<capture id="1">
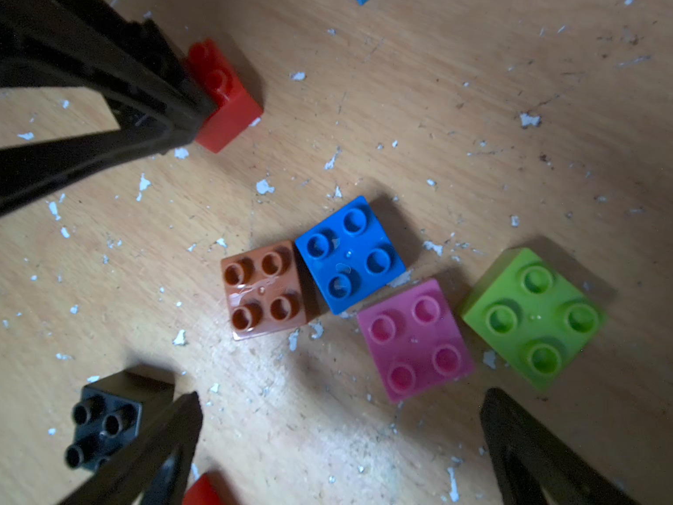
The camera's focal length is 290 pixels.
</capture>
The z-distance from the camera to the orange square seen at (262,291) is 4.5 in.
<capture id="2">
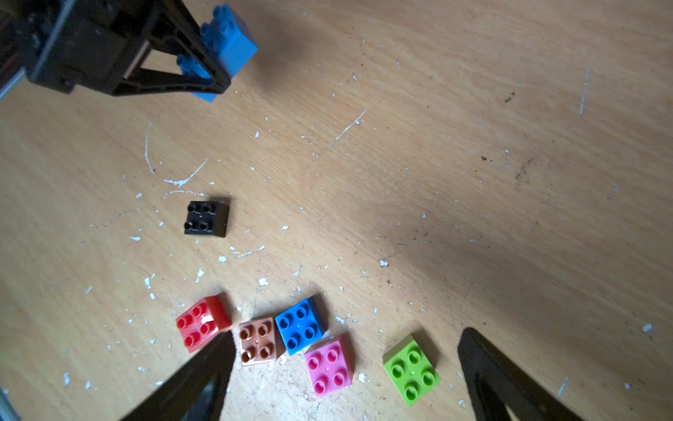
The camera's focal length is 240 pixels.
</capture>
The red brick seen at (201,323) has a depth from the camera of 8.1 in.
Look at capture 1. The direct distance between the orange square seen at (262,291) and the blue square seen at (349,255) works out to 1.4 in.
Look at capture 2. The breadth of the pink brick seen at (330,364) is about 1.3 in.
